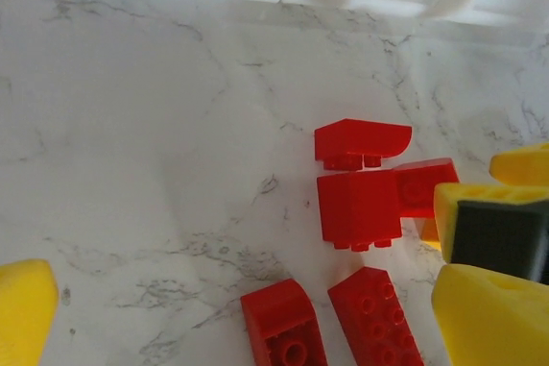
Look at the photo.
In the eye-in-hand camera, the up/down gap between the gripper's aim and the red lego @ [278, 312] is 0.08 metres down.
In this image, the depth of the red lego @ [278, 312] is roughly 0.19 metres.
